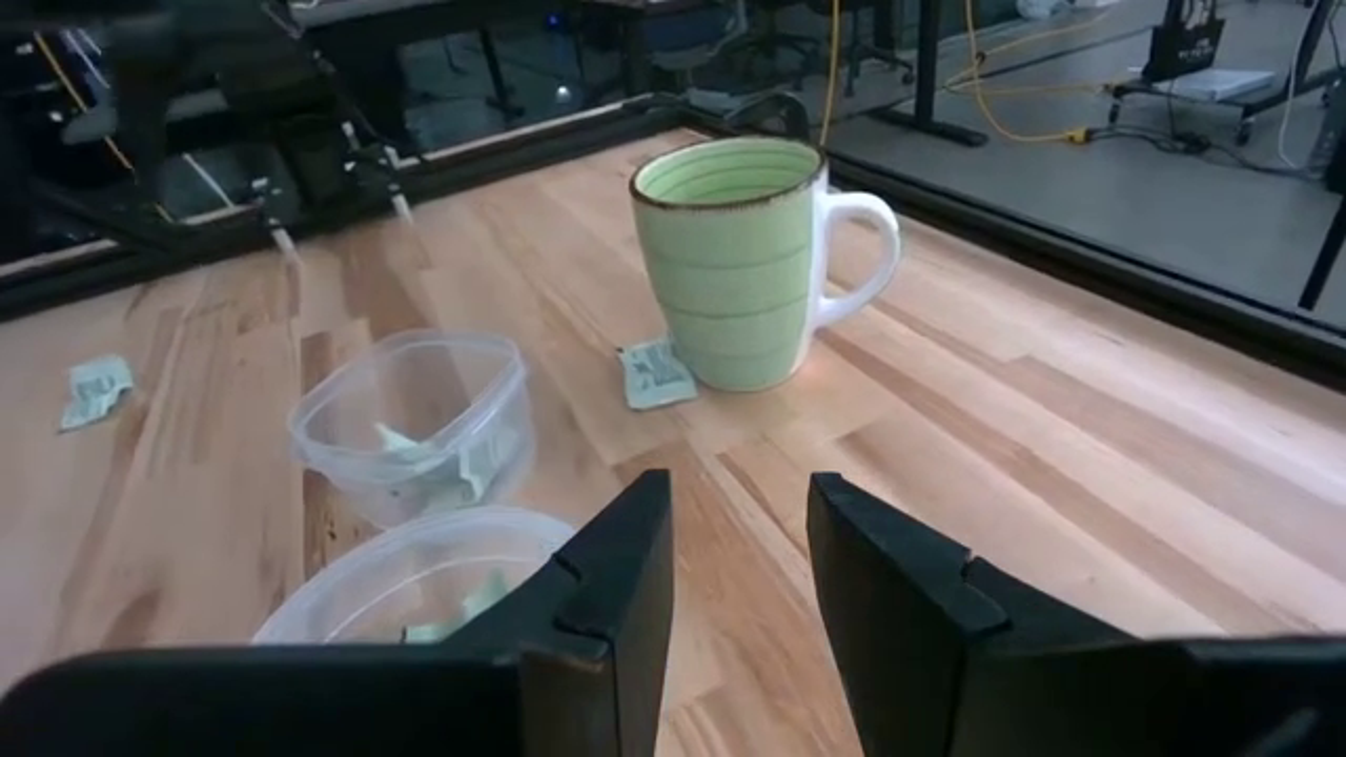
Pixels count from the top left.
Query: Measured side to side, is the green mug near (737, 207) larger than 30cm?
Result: no
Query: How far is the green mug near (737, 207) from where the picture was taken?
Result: I'd estimate 0.269m.
